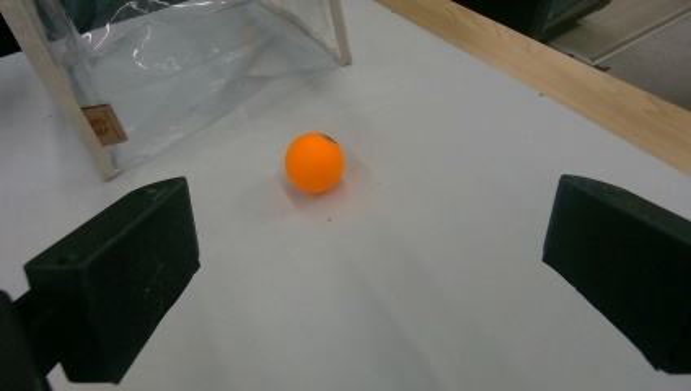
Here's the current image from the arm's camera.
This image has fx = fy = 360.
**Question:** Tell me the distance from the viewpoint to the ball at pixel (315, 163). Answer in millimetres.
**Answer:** 225

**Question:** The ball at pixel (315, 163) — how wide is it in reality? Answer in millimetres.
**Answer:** 41

